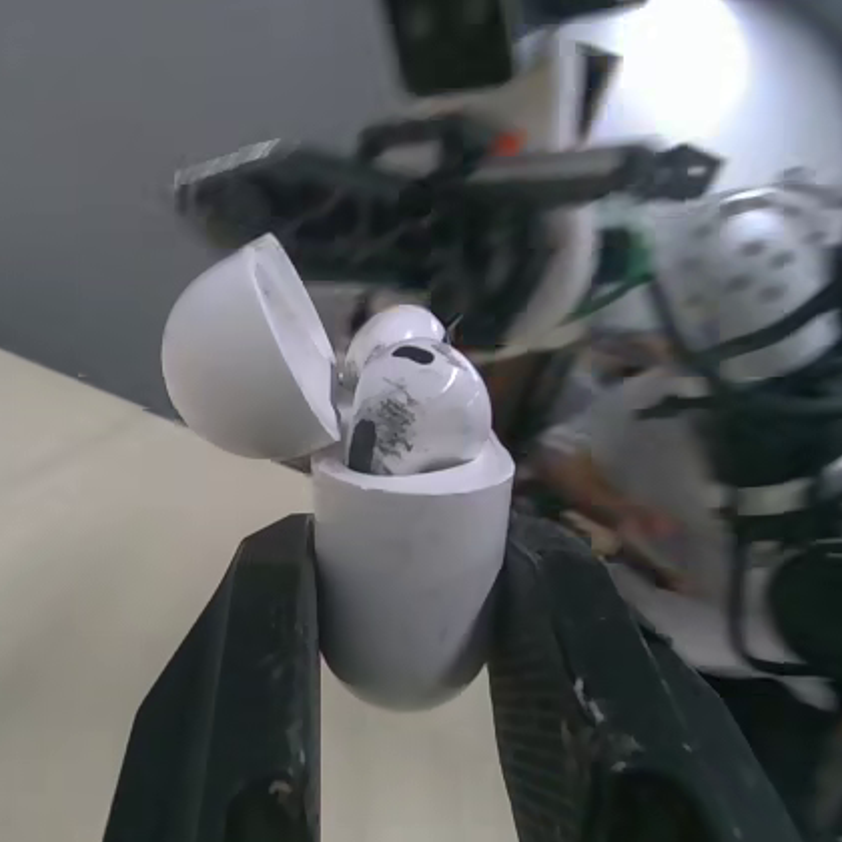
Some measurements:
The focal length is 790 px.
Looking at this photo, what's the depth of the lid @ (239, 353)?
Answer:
7.5 centimetres
